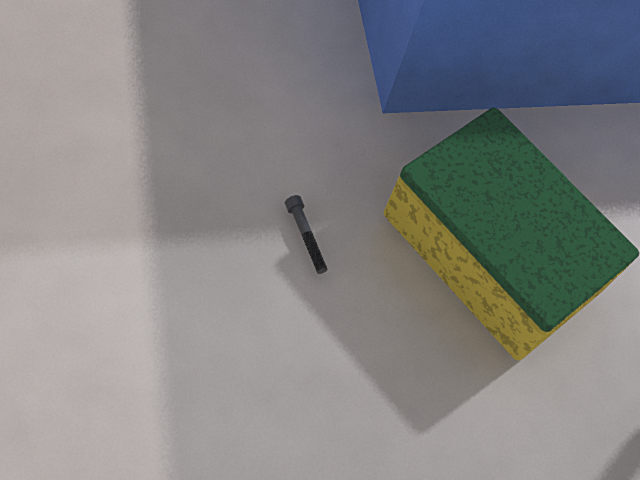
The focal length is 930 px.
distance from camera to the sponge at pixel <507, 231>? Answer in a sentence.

It's 37.6 cm away.

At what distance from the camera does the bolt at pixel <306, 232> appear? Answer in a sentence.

That's 40.0 cm.

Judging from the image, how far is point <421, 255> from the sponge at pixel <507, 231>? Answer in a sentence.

I get 4.5 cm.

